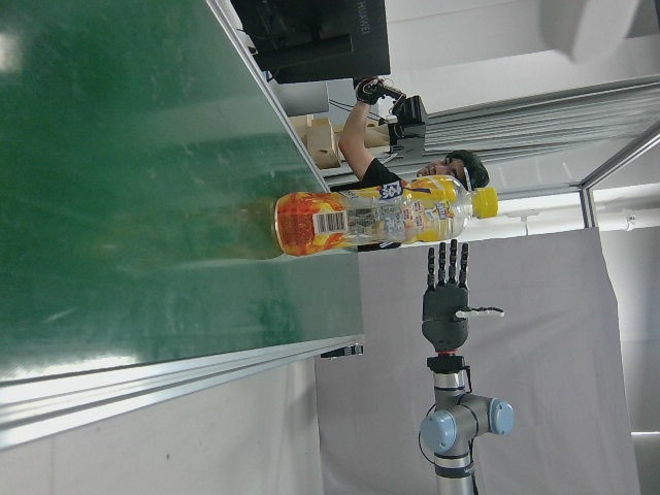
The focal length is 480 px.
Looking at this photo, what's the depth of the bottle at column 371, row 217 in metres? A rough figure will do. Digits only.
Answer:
0.5
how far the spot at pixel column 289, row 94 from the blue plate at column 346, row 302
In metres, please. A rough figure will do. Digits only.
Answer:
not in this picture
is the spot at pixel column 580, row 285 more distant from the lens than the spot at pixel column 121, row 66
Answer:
yes
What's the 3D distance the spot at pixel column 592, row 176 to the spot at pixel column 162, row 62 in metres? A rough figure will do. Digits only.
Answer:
1.5
